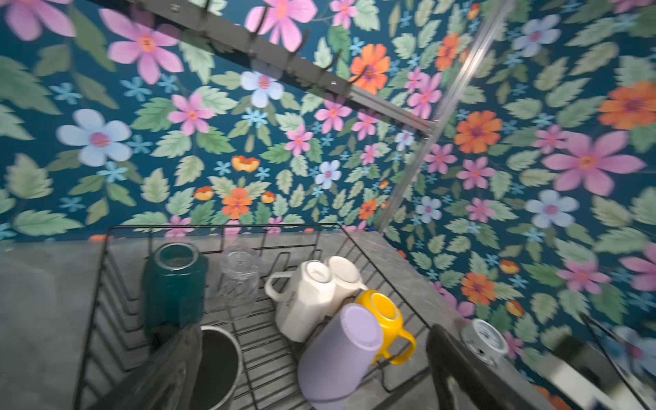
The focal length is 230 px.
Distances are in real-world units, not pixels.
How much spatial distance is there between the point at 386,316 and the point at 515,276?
19.61 inches

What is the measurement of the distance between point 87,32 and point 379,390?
681mm

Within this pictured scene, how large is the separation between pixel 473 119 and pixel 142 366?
882mm

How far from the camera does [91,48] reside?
0.33m

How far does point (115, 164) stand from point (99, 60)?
0.15 metres

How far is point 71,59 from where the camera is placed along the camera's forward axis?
1.060 feet

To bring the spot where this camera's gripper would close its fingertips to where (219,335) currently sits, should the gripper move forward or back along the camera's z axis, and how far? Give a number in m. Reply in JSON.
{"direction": "forward", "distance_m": 0.160}

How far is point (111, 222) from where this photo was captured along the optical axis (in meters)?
0.45

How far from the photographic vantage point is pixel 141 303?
0.30m

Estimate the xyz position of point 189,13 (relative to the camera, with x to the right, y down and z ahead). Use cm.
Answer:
(-17.9, -26.1, 32.9)

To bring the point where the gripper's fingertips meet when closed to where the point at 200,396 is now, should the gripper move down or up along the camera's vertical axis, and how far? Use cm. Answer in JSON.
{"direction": "down", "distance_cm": 10.8}

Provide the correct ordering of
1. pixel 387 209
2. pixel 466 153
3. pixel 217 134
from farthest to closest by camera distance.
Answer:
pixel 387 209, pixel 466 153, pixel 217 134

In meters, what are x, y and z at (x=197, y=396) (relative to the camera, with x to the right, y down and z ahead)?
(-0.105, 0.158, 0.204)

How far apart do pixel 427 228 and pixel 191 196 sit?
2.439 ft

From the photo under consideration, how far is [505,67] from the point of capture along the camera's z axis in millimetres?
636

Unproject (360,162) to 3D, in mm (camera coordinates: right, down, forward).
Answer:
(142, -133, 720)

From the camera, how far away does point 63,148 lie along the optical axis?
364mm

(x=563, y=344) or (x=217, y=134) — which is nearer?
(x=563, y=344)

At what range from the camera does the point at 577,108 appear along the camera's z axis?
53.2 centimetres

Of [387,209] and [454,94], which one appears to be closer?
[454,94]

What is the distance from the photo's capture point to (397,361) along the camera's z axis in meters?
0.39

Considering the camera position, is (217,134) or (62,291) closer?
(62,291)

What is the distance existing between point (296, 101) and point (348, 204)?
384 mm

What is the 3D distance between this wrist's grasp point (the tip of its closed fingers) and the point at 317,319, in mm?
296

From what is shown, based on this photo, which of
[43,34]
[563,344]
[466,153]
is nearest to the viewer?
[563,344]

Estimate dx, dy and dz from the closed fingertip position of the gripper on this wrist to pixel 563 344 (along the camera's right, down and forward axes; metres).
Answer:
(0.229, 0.066, 0.116)

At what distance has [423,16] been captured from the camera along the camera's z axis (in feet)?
1.80
